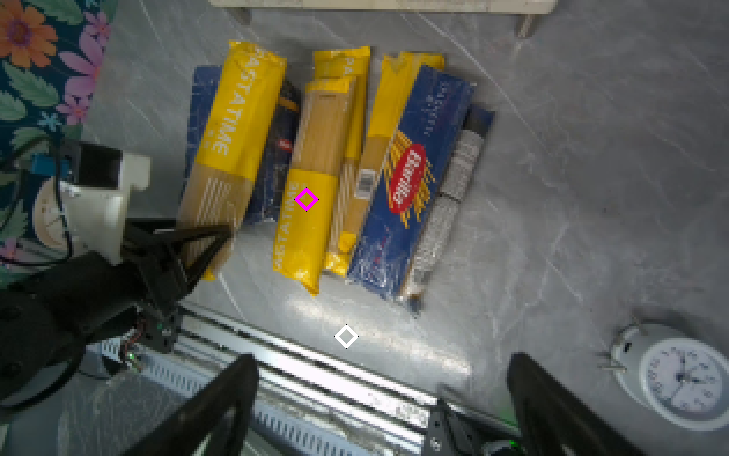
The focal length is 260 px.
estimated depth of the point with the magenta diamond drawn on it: 34.4 centimeters
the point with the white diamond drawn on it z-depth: 36.7 centimeters
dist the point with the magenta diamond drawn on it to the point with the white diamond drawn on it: 19.1 centimeters
